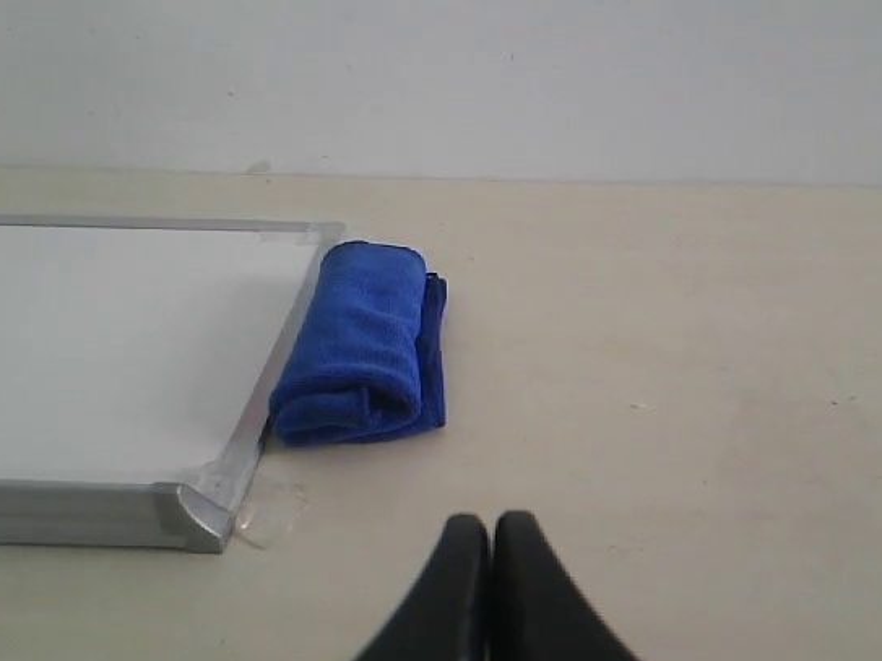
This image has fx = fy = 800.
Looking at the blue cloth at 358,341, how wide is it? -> The blue cloth at 358,341: about 78 mm.
